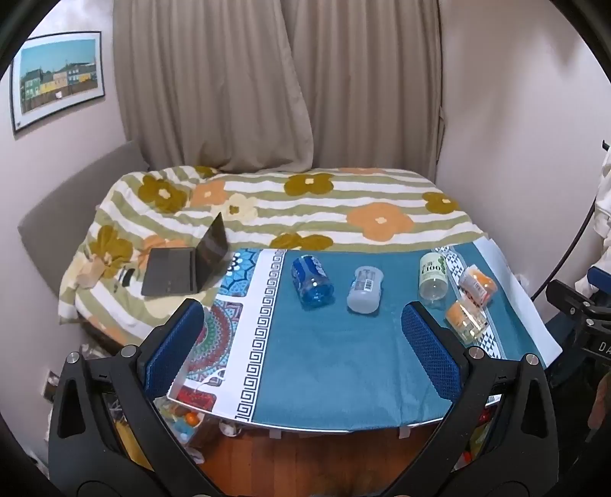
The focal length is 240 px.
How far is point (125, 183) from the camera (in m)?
0.94
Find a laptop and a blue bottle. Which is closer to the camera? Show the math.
Laptop: at (176, 270), depth ≈ 76.2 cm
Blue bottle: at (312, 285), depth ≈ 42.5 cm
Compare the depths: 42.5 < 76.2
Closer to the camera: blue bottle
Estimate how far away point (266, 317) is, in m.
0.43
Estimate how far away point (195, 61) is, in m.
1.01
